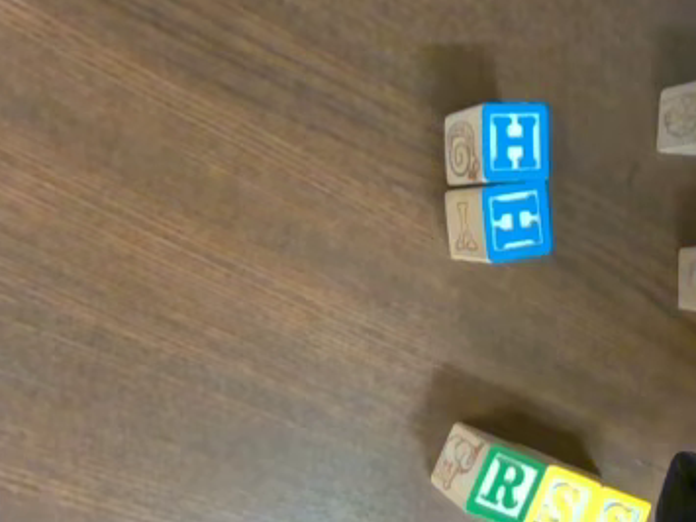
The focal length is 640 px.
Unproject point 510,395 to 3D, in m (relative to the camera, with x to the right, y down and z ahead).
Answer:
(0.075, 0.062, 0.298)

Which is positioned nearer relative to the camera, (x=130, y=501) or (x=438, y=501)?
(x=130, y=501)

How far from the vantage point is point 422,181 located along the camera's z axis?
28.1 cm

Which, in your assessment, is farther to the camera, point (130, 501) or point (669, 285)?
point (669, 285)

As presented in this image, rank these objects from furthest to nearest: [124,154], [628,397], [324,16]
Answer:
[628,397] > [324,16] > [124,154]

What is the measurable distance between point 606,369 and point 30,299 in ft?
0.858

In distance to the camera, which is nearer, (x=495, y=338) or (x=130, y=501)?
(x=130, y=501)

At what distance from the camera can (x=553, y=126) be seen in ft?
0.989

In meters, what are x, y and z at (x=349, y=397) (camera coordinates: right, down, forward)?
(0.000, 0.058, 0.272)

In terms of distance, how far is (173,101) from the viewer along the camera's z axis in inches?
9.63

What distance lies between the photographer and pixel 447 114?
28.4 centimetres

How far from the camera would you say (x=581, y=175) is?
1.008 feet

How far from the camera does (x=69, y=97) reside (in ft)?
0.761

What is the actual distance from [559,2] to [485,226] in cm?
12.0

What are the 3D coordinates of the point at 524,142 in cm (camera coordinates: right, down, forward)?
(7.0, -4.7, 26.1)

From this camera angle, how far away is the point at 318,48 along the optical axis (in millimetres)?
263

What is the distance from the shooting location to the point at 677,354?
0.330 m

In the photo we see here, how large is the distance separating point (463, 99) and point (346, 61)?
0.184 ft

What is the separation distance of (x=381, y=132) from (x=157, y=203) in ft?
0.321

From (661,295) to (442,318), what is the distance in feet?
0.399

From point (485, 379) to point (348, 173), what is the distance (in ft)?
0.370

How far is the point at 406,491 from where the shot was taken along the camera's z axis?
0.932 ft

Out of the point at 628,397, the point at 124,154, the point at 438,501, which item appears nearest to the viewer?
the point at 124,154
